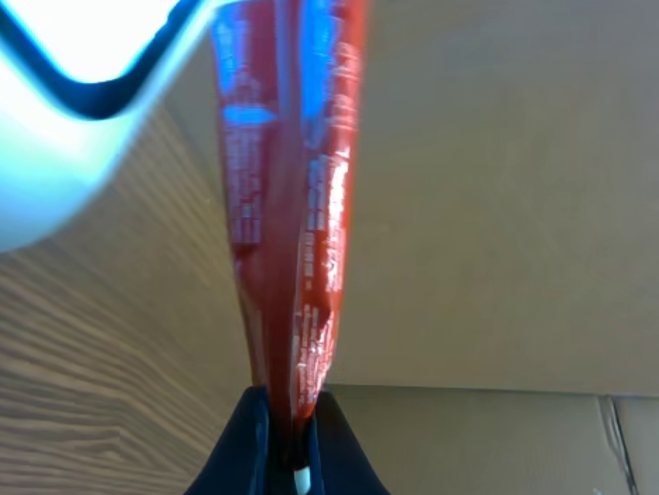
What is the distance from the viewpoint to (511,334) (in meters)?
0.557

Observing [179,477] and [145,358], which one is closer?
[145,358]

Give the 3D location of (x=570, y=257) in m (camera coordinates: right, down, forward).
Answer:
(0.199, 0.008, 0.393)

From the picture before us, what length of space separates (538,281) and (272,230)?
0.410 metres

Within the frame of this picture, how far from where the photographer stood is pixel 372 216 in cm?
35.4

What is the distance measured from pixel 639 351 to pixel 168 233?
597 mm

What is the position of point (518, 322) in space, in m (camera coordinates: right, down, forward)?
(0.208, 0.082, 0.521)

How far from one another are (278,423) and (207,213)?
0.204 metres

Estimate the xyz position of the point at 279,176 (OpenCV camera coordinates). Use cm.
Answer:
(-0.9, -1.2, 7.8)

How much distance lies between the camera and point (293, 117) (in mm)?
76

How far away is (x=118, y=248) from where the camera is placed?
0.589 feet

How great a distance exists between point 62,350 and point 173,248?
86 mm

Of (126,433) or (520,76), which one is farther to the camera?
(520,76)

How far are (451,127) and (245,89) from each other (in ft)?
0.719

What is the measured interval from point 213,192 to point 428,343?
0.413 m

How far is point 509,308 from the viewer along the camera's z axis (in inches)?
19.23

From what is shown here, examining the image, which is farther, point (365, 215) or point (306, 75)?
point (365, 215)

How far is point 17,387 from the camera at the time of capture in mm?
128

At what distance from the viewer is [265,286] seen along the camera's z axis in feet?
0.261

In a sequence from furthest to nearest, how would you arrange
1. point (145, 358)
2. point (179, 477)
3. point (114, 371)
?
point (179, 477)
point (145, 358)
point (114, 371)

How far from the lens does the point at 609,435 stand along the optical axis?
72.2cm

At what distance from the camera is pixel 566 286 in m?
0.443

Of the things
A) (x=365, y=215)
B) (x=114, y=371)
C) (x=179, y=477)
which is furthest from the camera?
(x=365, y=215)
